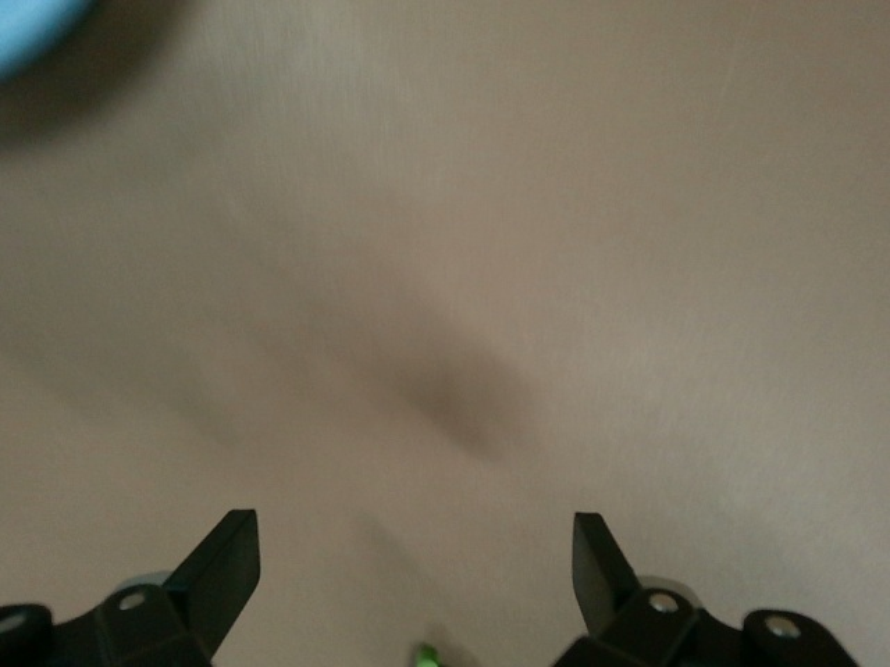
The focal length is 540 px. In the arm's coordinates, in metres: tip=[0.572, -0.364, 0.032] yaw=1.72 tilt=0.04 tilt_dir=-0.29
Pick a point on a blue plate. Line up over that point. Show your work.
Blue plate: pixel (36, 24)
Going straight down, the gripper lands at: (423, 493)
Gap right in the image ~ -0.108 m
Gap up in the image ~ 0.156 m
Image right, in the arm's axes = (cos(yaw), sin(yaw)) = (cos(1.72), sin(1.72)) = (-0.149, 0.989)
Image up, in the arm's axes = (-sin(yaw), cos(yaw)) = (-0.989, -0.149)
Move = gap right * image right + gap up * image up = -0.108 * (-0.149, 0.989) + 0.156 * (-0.989, -0.149) = (-0.138, -0.130) m
New position = tip + move = (0.572, -0.364) + (-0.138, -0.130) = (0.434, -0.494) m
Distance to move = sqrt((-0.138)**2 + (-0.130)**2) = 0.190 m
Lined up before moving (within 0.02 m)? 0.190 >= 0.02, so no
